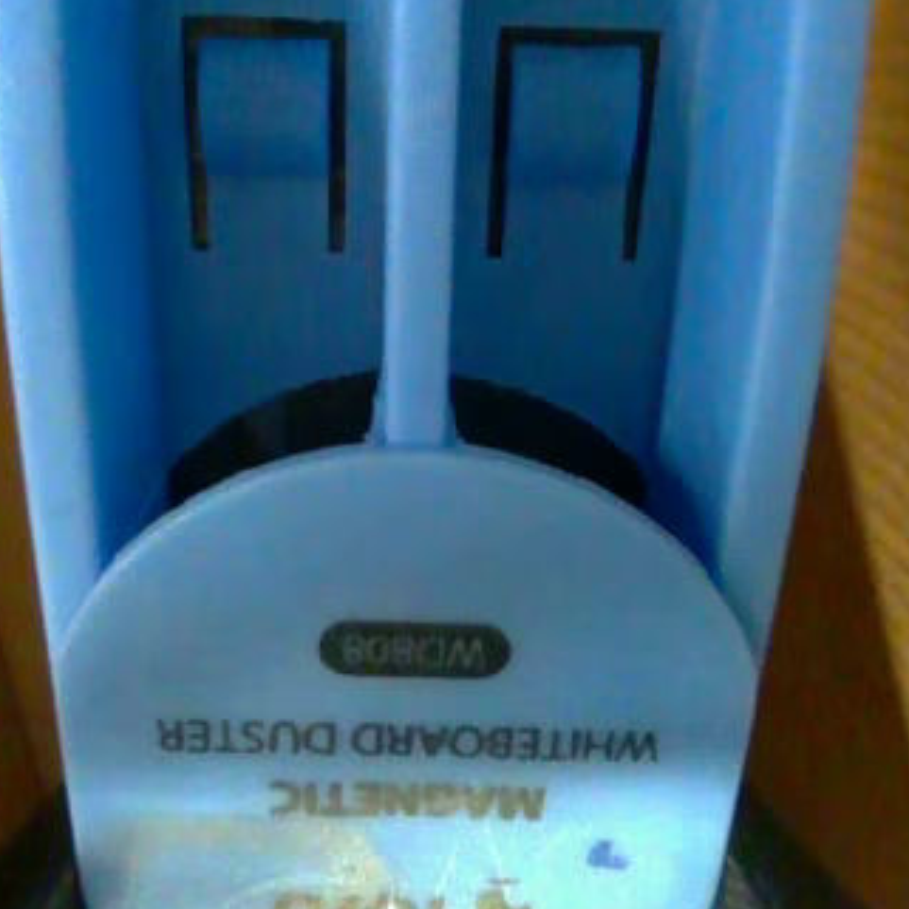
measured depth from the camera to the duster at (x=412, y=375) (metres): 0.061
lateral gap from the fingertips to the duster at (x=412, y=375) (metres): right 0.001
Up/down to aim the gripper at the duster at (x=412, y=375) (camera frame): up
